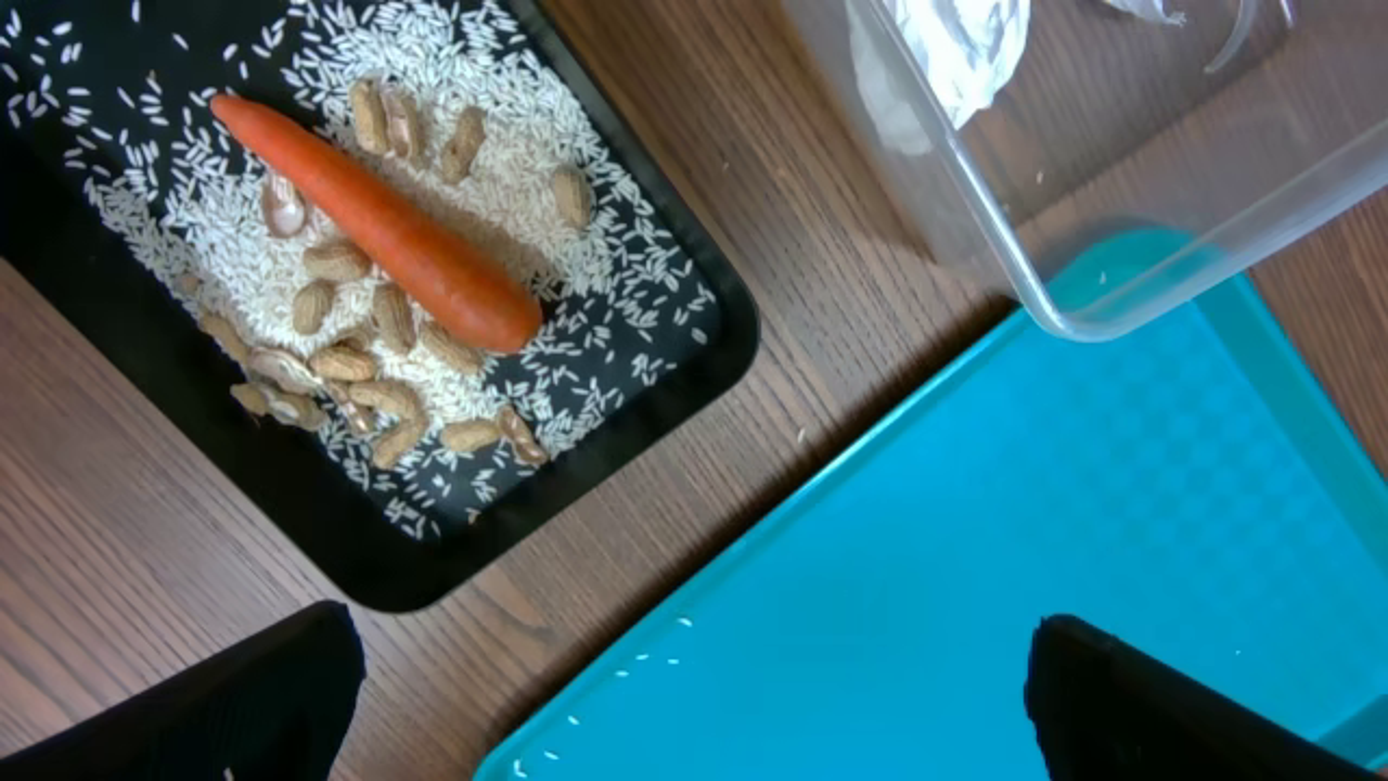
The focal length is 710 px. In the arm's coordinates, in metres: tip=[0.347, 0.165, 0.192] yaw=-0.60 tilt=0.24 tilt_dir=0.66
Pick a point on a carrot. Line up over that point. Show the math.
Carrot: at (445, 272)
Where the gripper would land: (658, 365)
Gap right in the image ≈ -0.075 m
Gap up in the image ≈ 0.038 m
Image right, in the arm's axes = (cos(yaw), sin(yaw)) = (cos(-0.60), sin(-0.60)) = (0.825, -0.565)
Image up, in the arm's axes = (-sin(yaw), cos(yaw)) = (0.565, 0.825)
Move = gap right × image right + gap up × image up = -0.075 × (0.825, -0.565) + 0.038 × (0.565, 0.825) = (-0.040, 0.074) m
Target = tip + move = (0.347, 0.165) + (-0.040, 0.074) = (0.307, 0.239) m
Length of the move = √((-0.040)² + 0.074²) = 0.084 m
Lined up before moving (within 0.02 m)? 0.084 ≥ 0.02, so no
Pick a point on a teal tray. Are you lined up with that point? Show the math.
Teal tray: at (1131, 484)
Where the gripper would land: (658, 365)
Gap right in the image ≈ 0.208 m
Gap up in the image ≈ -0.055 m
Image right, in the arm's axes = (cos(yaw), sin(yaw)) = (cos(-0.60), sin(-0.60)) = (0.825, -0.565)
Image up, in the arm's axes = (-sin(yaw), cos(yaw)) = (0.565, 0.825)
Move = gap right × image right + gap up × image up = 0.208 × (0.825, -0.565) + (-0.055) × (0.565, 0.825) = (0.141, -0.163) m
Target = tip + move = (0.347, 0.165) + (0.141, -0.163) = (0.488, 0.002) m
Length of the move = √(0.141² + (-0.163)²) = 0.216 m
Lined up (within 0.02 m)? 0.216 ≥ 0.02, so no
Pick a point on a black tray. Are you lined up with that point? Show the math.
Black tray: at (393, 571)
Where the gripper would land: (658, 365)
Gap right in the image ≈ -0.108 m
Gap up in the image ≈ -0.083 m
Image right, in the arm's axes = (cos(yaw), sin(yaw)) = (cos(-0.60), sin(-0.60)) = (0.825, -0.565)
Image up, in the arm's axes = (-sin(yaw), cos(yaw)) = (0.565, 0.825)
Move = gap right × image right + gap up × image up = -0.108 × (0.825, -0.565) + (-0.083) × (0.565, 0.825) = (-0.136, -0.007) m
Target = tip + move = (0.347, 0.165) + (-0.136, -0.007) = (0.211, 0.158) m
Length of the move = √((-0.136)² + (-0.007)²) = 0.136 m
Lined up (within 0.02 m)? 0.136 ≥ 0.02, so no
